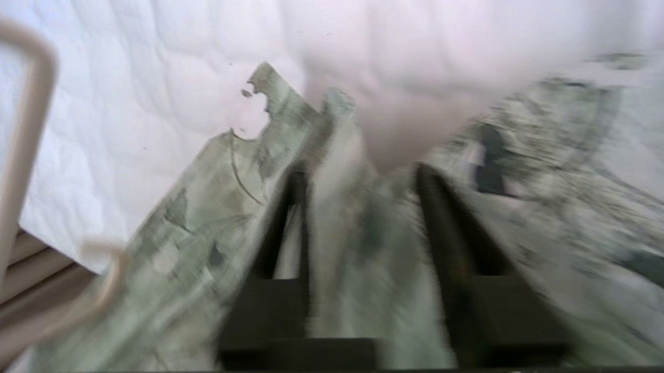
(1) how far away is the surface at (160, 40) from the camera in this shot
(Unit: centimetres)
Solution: 30.6
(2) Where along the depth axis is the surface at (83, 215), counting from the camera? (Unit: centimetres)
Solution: 55.1
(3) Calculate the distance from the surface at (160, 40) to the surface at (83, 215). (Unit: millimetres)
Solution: 385
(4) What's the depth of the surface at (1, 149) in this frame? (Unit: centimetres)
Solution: 62.8
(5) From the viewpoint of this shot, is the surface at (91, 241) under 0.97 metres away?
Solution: yes
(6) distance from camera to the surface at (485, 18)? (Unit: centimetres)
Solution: 16.4
